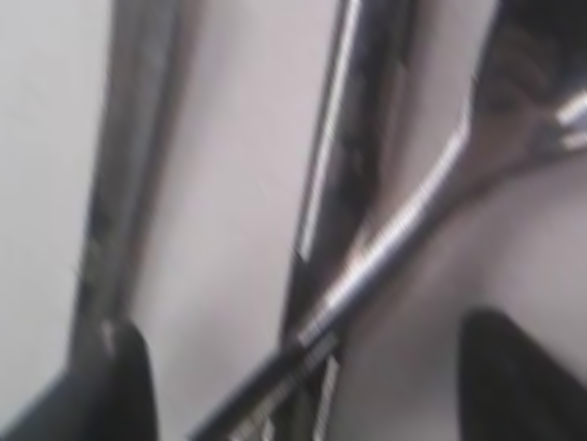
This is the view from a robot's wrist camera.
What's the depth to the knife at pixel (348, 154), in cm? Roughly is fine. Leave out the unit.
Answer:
12
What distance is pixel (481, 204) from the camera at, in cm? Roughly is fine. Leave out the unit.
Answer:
12
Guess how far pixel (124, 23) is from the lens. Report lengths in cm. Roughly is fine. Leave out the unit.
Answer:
13
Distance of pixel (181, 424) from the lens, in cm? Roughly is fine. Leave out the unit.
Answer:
14
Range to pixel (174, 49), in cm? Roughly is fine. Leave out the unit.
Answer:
13
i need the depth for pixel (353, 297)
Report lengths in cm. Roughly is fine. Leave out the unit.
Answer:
13
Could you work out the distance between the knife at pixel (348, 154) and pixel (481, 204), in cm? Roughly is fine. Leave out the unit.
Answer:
2
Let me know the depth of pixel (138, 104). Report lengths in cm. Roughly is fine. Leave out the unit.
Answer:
13
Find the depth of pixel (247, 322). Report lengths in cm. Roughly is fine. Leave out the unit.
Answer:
14
